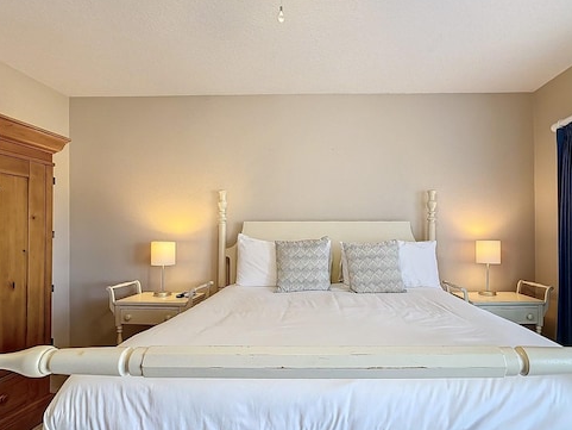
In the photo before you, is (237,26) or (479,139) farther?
(479,139)

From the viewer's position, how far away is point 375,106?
10.1 ft

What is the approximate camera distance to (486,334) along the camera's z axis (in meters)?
1.32

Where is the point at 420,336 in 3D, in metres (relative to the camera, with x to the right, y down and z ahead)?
(0.53, 0.48, 1.33)

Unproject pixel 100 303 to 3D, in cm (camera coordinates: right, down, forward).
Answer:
(-162, 79, 328)

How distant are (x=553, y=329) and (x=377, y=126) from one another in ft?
7.25

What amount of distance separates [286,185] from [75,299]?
212 centimetres

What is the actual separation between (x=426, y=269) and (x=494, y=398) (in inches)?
69.7

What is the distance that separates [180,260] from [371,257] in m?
1.72

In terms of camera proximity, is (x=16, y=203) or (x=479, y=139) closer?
(x=16, y=203)

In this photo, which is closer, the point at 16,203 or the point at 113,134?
the point at 16,203

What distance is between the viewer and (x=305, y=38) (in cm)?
223

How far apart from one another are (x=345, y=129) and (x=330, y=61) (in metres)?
0.70

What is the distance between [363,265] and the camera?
95.8 inches

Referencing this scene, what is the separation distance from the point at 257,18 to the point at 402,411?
203 cm

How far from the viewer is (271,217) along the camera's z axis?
3.13 m

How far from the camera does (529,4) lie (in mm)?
1776

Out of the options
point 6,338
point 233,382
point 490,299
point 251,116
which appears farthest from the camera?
point 251,116

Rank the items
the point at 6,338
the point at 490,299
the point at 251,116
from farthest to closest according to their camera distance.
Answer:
1. the point at 251,116
2. the point at 490,299
3. the point at 6,338

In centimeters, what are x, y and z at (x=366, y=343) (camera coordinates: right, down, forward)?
(30, 47, 126)

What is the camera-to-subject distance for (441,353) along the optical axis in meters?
0.77

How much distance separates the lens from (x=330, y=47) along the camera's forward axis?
231cm

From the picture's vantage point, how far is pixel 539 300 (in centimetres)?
250
